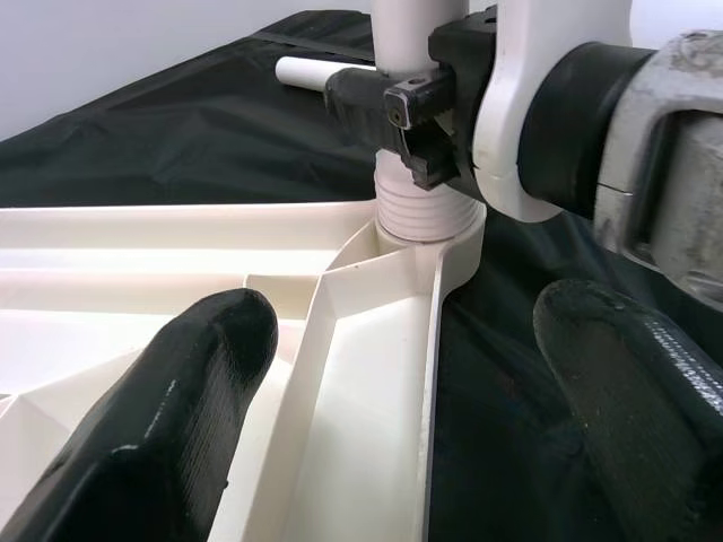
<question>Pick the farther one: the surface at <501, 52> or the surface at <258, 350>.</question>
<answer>surface at <501, 52></answer>
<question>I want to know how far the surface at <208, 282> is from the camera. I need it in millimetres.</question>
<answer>233</answer>
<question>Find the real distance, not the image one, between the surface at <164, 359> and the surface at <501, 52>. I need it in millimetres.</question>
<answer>105</answer>
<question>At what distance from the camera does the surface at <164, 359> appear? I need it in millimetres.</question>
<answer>67</answer>
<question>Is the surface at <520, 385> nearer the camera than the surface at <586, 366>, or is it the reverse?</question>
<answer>surface at <586, 366></answer>
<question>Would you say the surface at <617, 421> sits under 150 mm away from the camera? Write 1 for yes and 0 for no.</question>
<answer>1</answer>
